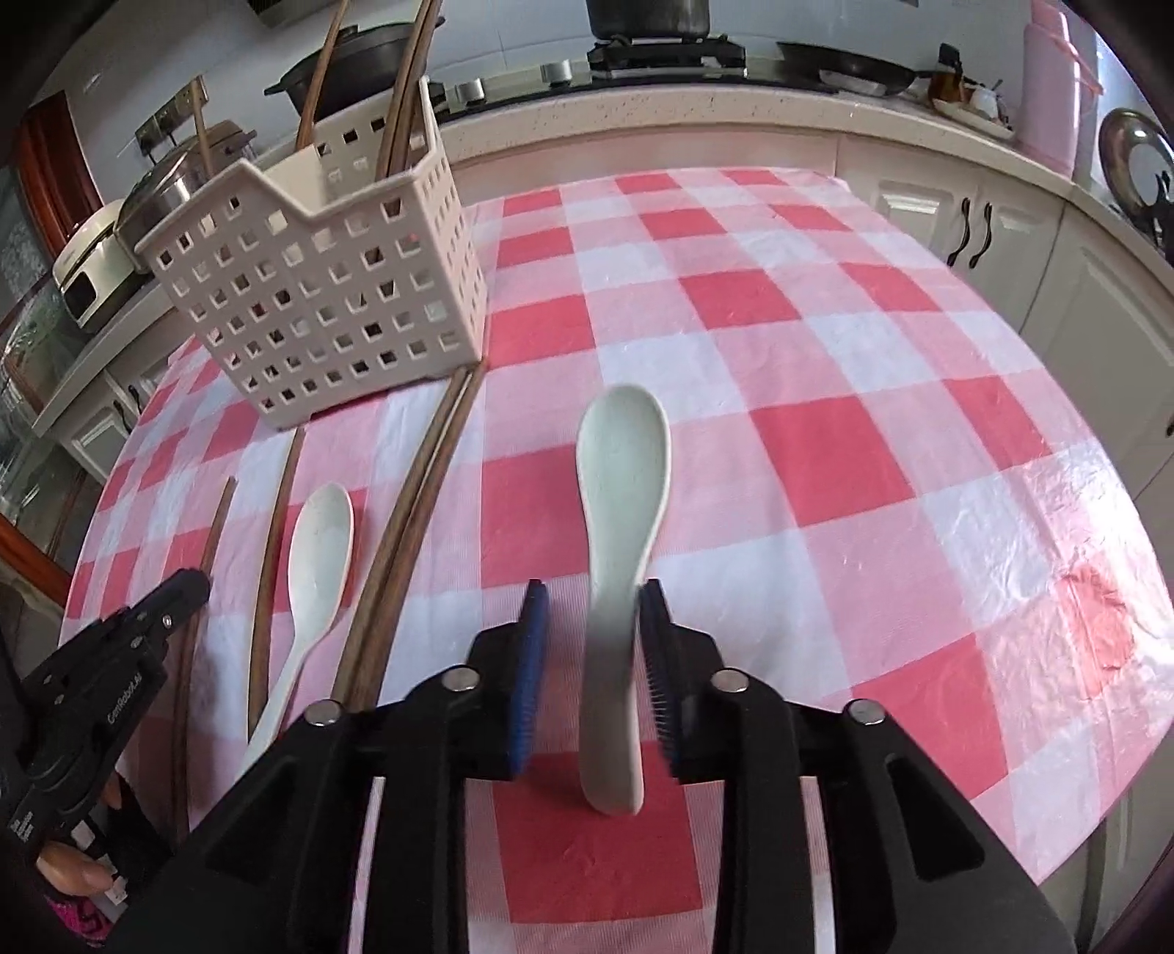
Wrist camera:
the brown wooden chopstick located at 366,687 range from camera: 13.5cm
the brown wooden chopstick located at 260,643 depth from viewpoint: 14.9cm
